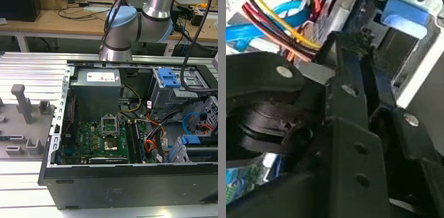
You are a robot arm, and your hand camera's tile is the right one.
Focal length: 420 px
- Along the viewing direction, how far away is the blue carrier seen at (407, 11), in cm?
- Roughly 15.0 centimeters from the viewpoint.
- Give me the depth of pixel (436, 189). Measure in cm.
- Roughly 9.4 centimeters from the viewpoint.
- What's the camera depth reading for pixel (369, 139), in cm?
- Roughly 9.7 centimeters.
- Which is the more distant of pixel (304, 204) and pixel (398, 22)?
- It's pixel (398, 22).
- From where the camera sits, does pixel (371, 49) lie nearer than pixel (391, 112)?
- no
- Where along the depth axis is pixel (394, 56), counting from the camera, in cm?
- Maybe 16.7 centimeters.
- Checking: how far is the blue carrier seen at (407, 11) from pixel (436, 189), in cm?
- My estimate is 7.7 centimeters.
